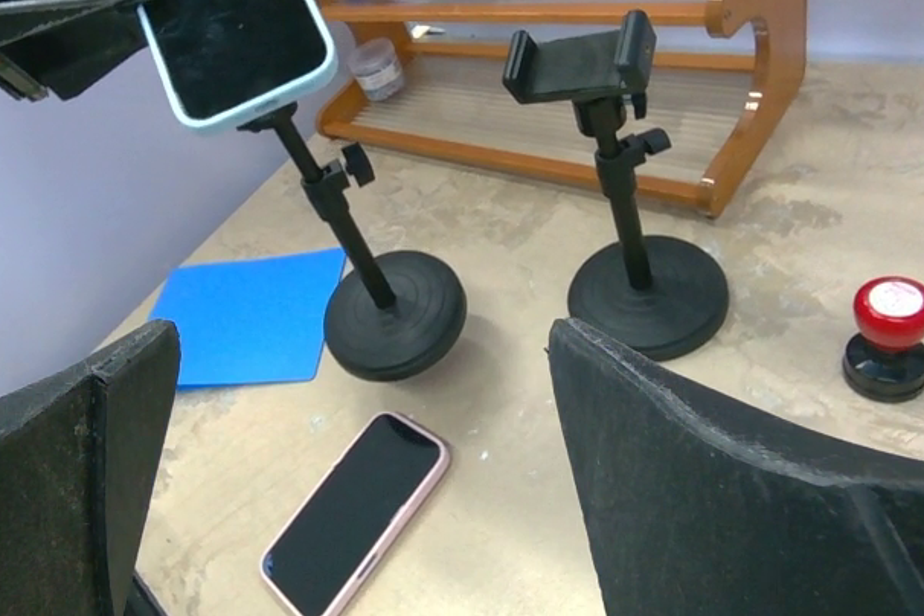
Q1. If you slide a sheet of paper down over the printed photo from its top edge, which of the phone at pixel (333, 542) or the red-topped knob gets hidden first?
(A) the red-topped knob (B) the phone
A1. A

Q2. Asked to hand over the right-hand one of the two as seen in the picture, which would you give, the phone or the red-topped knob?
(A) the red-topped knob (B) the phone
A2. A

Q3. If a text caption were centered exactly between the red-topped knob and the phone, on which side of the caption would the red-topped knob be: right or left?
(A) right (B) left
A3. A

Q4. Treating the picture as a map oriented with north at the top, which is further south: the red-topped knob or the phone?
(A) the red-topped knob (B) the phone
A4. B

